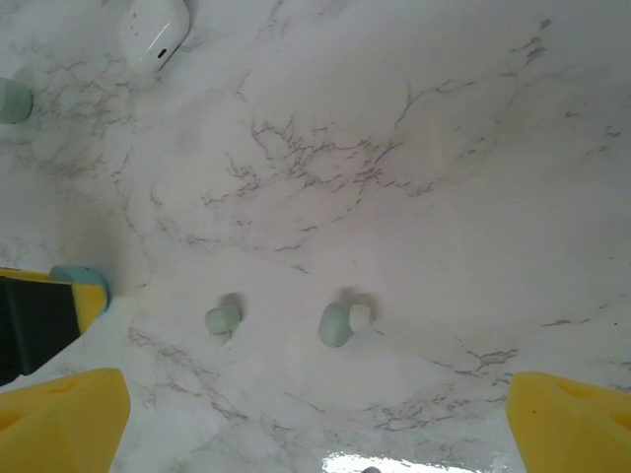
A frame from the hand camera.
Would a gripper nudging the white charging case at 155,30 straight to the image's closest side edge push it right or left?
=> Left.
Would the NumPy slice img[:, img.shape[1] // 2:] include the part of the white charging case at 155,30?
=> No.
